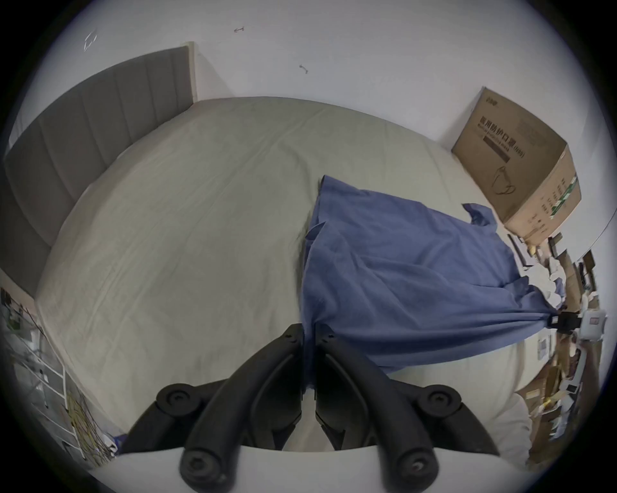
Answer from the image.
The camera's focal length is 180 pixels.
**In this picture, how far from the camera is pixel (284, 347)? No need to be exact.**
8 cm

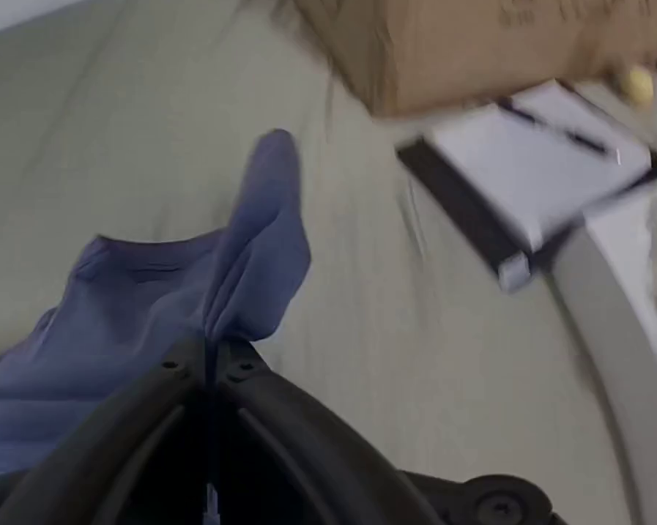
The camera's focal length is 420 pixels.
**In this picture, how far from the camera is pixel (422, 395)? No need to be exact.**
27 cm

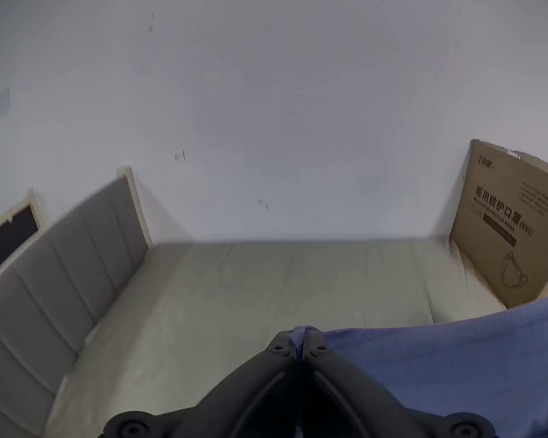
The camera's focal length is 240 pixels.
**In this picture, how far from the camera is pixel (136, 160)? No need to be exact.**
95 cm

